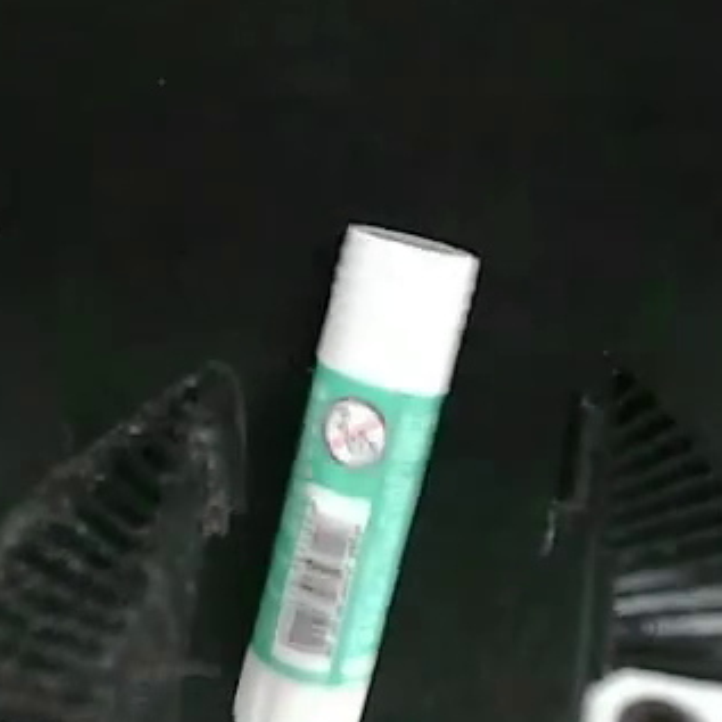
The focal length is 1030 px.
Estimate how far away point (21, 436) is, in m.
0.16
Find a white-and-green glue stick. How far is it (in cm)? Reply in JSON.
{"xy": [363, 518], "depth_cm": 15.5}
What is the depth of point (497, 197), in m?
0.17
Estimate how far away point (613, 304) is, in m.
0.18
